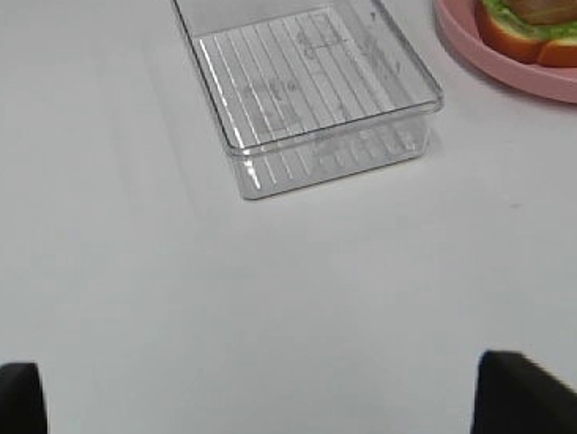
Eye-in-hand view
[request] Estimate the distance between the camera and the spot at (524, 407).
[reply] approx. 10.3 cm
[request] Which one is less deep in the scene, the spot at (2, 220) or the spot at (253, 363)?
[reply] the spot at (253, 363)
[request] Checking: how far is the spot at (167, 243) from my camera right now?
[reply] approx. 45.8 cm
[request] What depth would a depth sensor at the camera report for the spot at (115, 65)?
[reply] approx. 56.6 cm
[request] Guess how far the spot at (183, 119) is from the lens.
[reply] approx. 52.7 cm
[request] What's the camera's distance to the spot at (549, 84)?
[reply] approx. 50.9 cm
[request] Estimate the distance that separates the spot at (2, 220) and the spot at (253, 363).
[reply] approx. 18.7 cm
